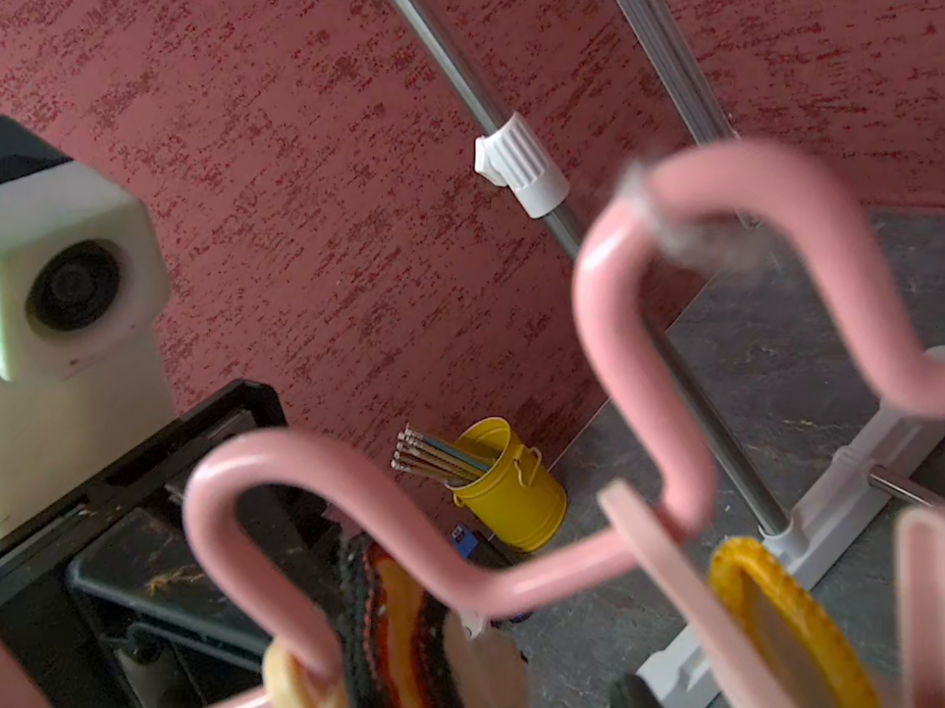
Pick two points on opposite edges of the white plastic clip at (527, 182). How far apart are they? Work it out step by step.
Actual span ≈ 5.1 cm
Edge pixels: (492, 133), (548, 212)
Span in the image = √((548 − 492)² + (212 − 133)²) = 97 px
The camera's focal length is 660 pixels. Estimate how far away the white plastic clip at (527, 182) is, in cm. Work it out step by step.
Distance from the camera = focal length × actual span / span in the image = 660 × 5.1 / 97 = 34.7 cm
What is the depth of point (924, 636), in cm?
7.7
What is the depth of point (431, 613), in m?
0.093
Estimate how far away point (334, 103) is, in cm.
70.8
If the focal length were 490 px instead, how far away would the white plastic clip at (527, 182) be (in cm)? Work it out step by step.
Distance from the camera = focal length × actual span / span in the image = 490 × 5.1 / 97 = 25.8 cm
